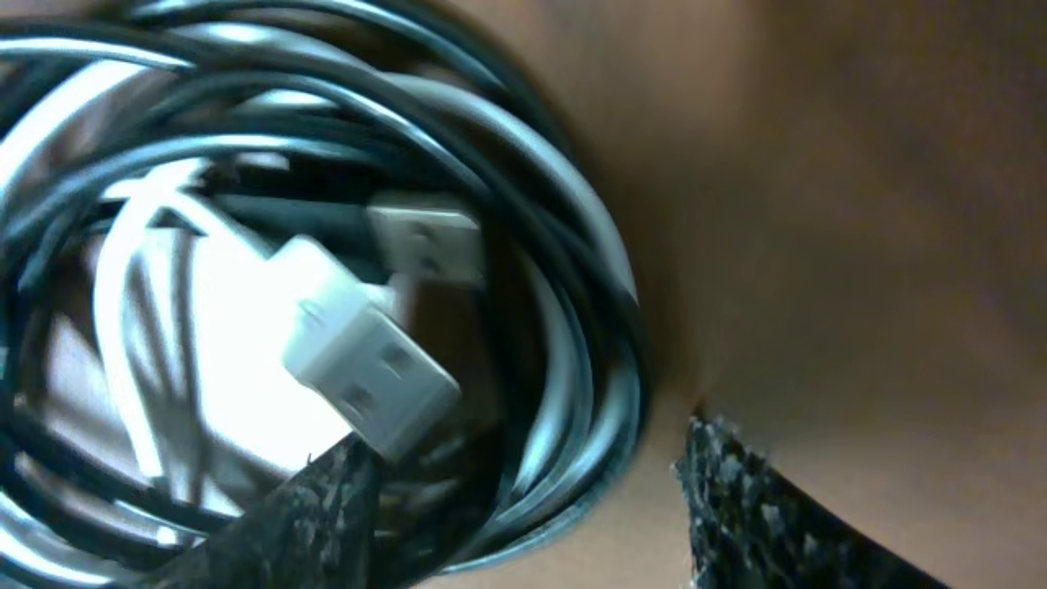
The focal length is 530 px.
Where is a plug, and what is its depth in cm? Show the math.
Position in the image: (354, 359)
Edge pixels: (308, 385), (382, 311)
Size in pixels = √((382 − 308)² + (385 − 311)²) = 105 px
True size ≈ 1.6 cm
Distance = focal length × true size / size in pixels = 530 × 1.6 / 105 = 8.1 cm
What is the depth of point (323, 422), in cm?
9.8
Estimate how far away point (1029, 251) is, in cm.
8.4
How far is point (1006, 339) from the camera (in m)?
0.09
